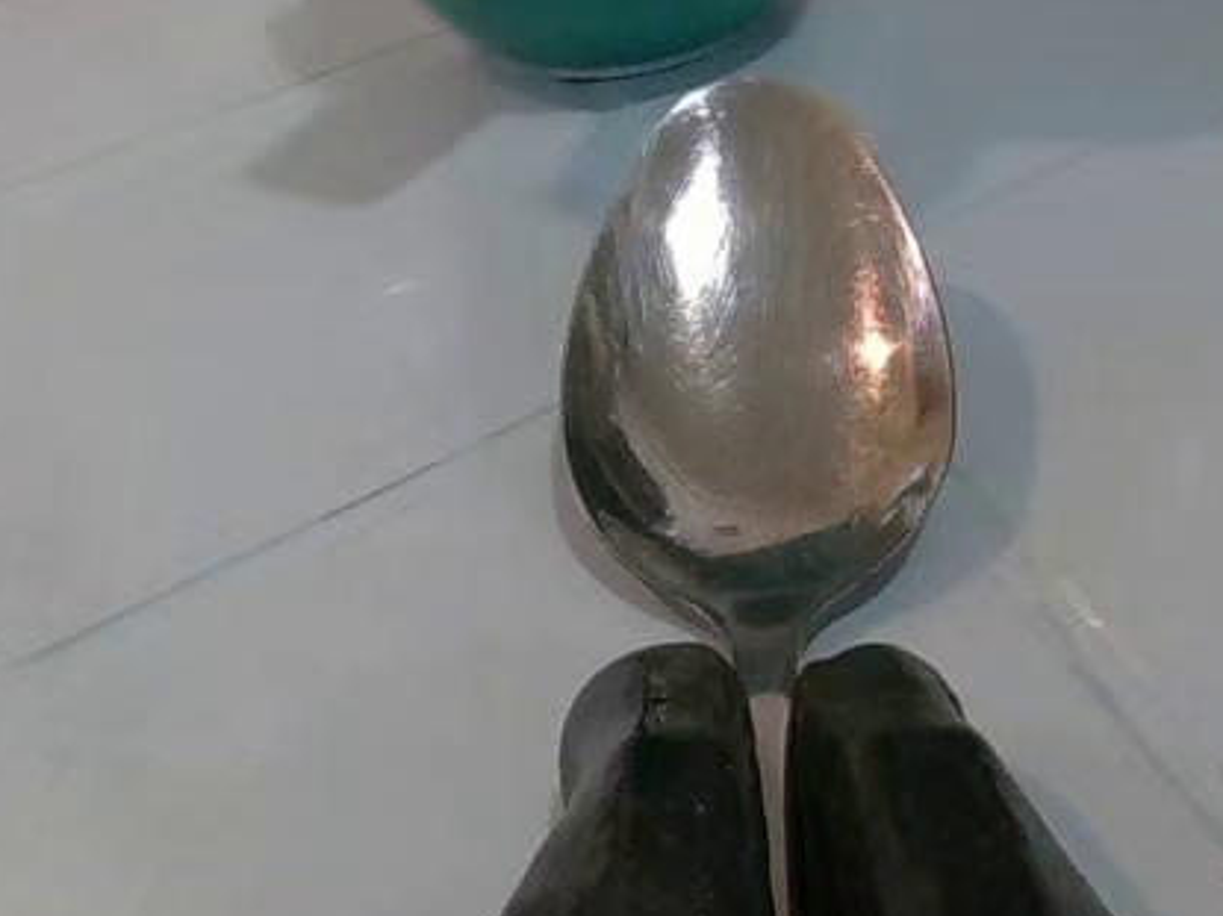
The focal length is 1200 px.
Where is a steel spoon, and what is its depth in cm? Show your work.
Location: (764, 331)
Edges: (608, 217), (920, 529)
Span in the image = √((920 − 608)² + (529 − 217)²) = 441 px
True span ≈ 4.7 cm
Depth = focal length × true span / span in the image = 1200 × 4.7 / 441 = 12.8 cm
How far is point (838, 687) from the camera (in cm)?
9.7
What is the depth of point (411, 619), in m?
0.123
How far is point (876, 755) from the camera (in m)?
0.082
